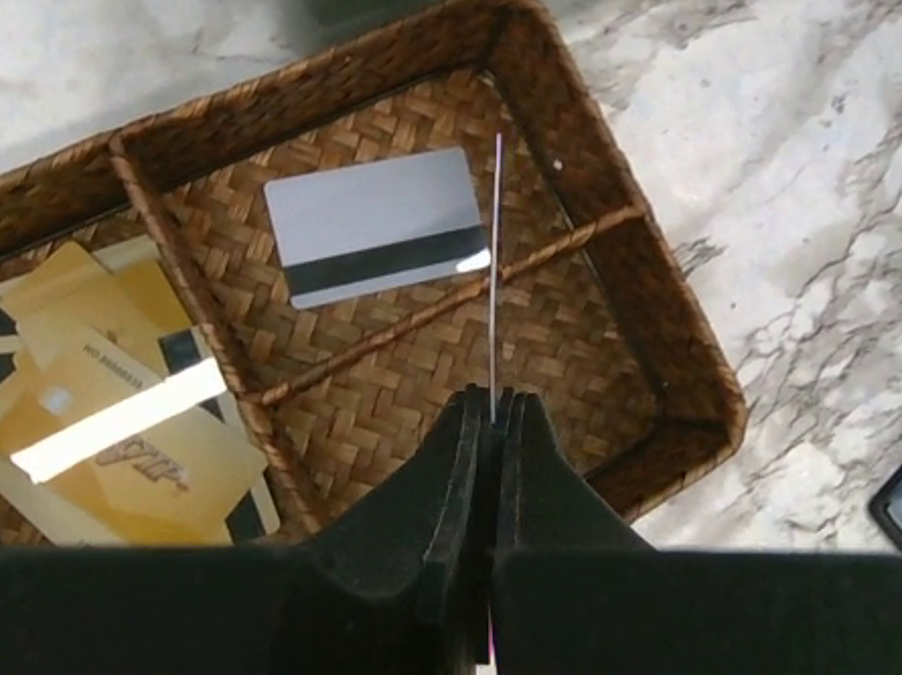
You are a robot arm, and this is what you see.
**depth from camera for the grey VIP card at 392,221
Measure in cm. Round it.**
34

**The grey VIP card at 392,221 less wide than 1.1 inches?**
No

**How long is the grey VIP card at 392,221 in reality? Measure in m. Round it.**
0.08

